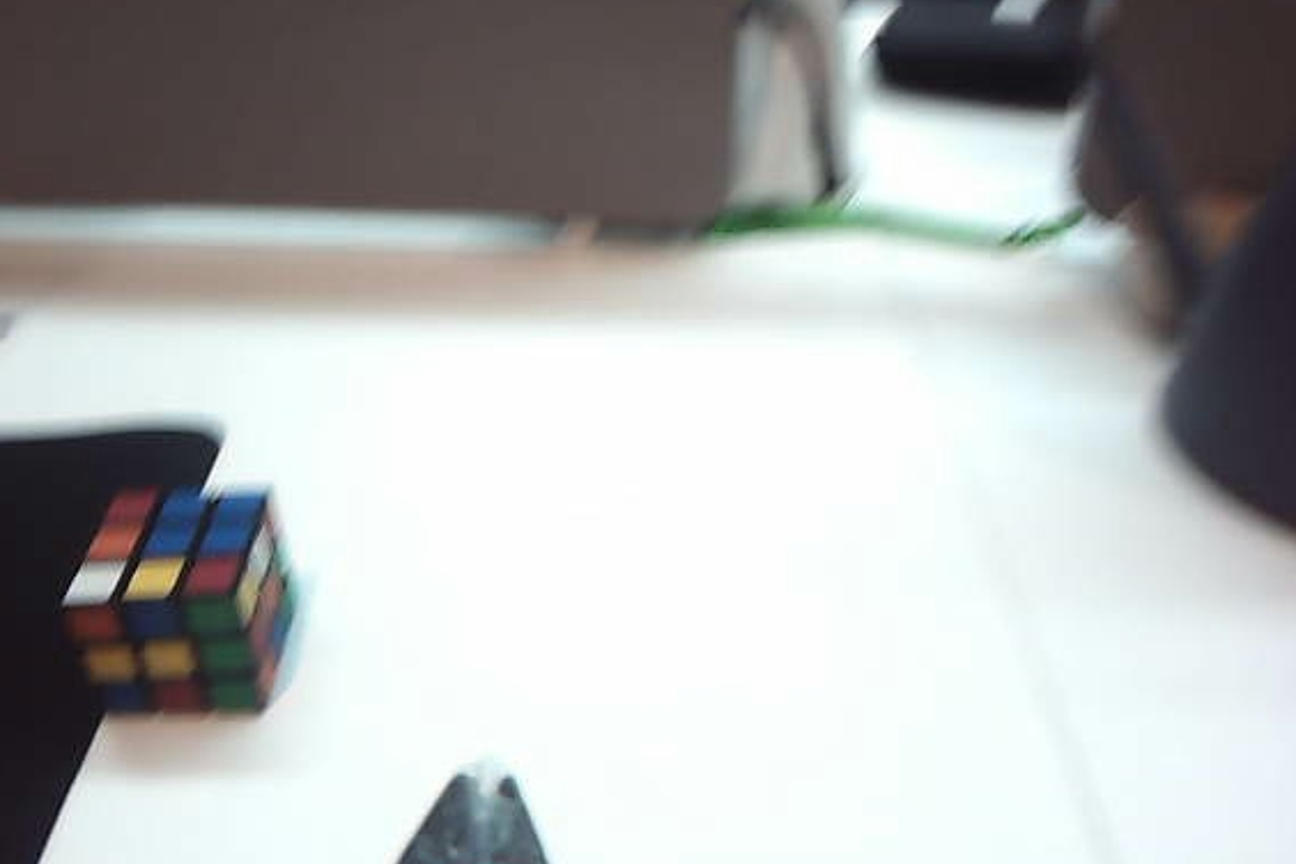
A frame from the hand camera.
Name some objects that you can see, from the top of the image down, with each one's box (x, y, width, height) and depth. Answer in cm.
green cable: [705, 202, 382, 48]; 71.3 cm
rubik's cube: [62, 489, 232, 223]; 34.0 cm

